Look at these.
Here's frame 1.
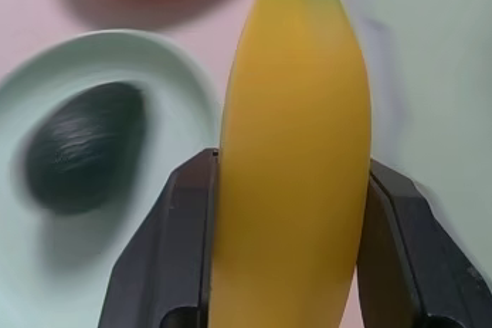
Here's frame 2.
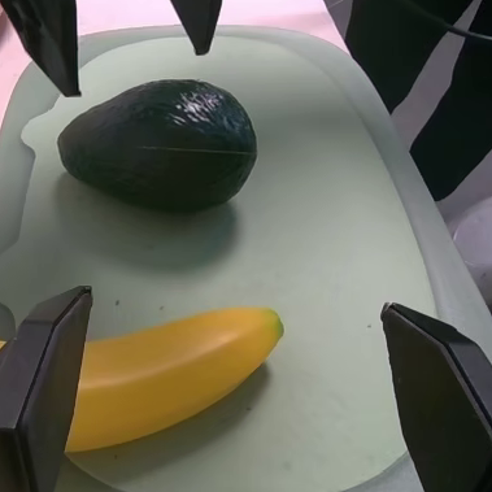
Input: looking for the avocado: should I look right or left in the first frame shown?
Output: Left.
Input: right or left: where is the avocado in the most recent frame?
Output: Left.
